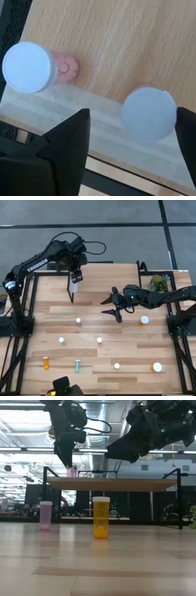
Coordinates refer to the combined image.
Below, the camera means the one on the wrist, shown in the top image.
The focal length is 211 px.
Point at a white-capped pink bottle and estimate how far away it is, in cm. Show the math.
Pixel: (149, 113)
Edges: (122, 113), (176, 113)
Span in pixels = 176 - 122 = 54 px
True span ≈ 2.5 cm
Depth = focal length * true span / span in pixels = 211 * 2.5 / 54 = 9.8 cm
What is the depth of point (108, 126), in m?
0.17
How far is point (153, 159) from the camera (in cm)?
16.3
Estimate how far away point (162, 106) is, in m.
0.10
